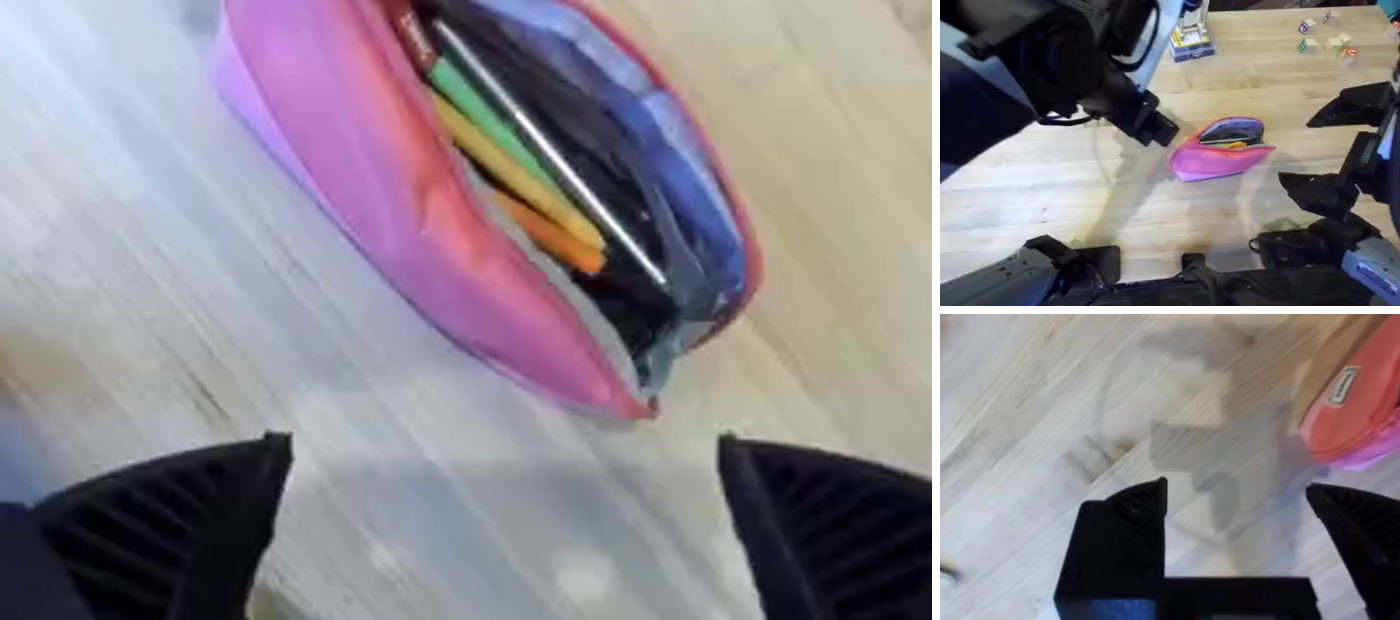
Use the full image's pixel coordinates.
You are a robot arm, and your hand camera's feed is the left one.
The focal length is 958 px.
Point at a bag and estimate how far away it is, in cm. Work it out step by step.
Position in the image: (366, 166)
Edges: (362, 253), (600, 15)
Size in the image = √((600 - 362)² + (253 - 15)²) = 337 px
True size ≈ 12.2 cm
Distance from the camera = focal length × true size / size in the image = 958 × 12.2 / 337 = 34.7 cm
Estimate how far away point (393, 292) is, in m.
0.398
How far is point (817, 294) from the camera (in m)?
0.419
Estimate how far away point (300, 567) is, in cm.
39.4
